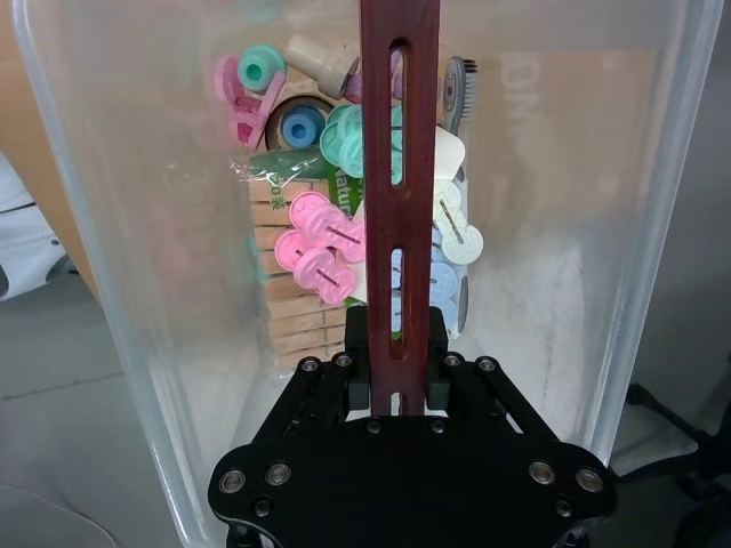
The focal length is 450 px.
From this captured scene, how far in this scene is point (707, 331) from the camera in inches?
52.08

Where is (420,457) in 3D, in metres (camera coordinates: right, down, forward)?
(0.015, 0.047, 0.115)

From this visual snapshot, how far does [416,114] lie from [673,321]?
1476 mm

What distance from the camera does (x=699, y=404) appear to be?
1.44 m

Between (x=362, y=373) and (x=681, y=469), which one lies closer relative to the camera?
(x=362, y=373)

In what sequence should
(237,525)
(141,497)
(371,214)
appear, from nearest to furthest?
(237,525), (371,214), (141,497)

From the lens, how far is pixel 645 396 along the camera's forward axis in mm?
1338

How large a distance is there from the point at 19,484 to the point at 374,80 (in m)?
1.56

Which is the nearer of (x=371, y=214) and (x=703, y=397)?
(x=371, y=214)

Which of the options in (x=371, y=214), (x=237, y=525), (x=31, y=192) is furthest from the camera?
(x=31, y=192)

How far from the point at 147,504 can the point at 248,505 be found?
1470 mm

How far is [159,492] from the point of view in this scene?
4.214ft

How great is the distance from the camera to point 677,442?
151.4 cm

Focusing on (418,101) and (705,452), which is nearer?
(418,101)

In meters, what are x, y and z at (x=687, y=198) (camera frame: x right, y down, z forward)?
(0.833, -0.196, 1.141)

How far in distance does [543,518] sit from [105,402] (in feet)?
4.21

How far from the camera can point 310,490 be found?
108mm

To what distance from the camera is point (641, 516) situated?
159.0 centimetres

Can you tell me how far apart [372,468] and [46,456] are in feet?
4.69

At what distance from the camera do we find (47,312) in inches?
40.49

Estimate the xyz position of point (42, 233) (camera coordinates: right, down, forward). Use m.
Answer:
(-0.429, -0.055, 0.595)

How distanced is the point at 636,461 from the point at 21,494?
190.7cm

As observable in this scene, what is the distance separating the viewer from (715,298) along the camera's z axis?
1.28m
